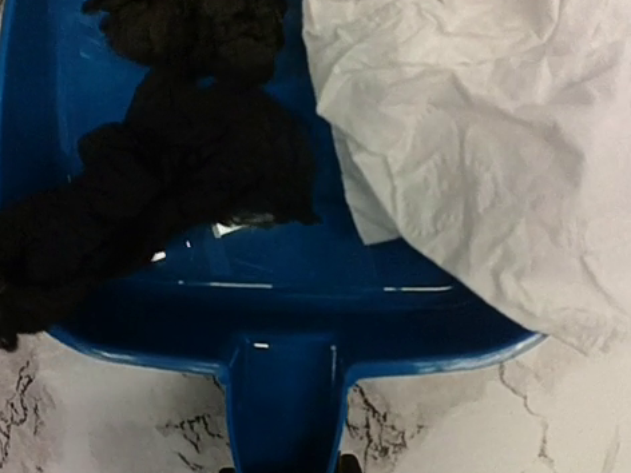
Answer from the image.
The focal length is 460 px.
What is the depth value of point column 235, row 442?
Approximately 7.4 centimeters
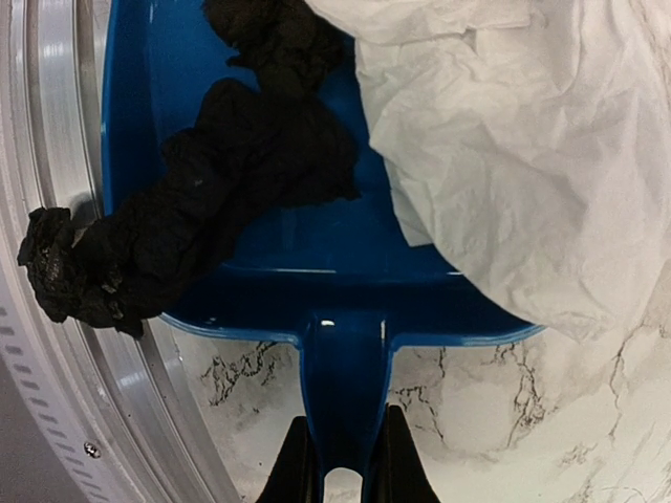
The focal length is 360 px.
What is the depth value of point column 290, row 180?
Approximately 8.0 centimeters
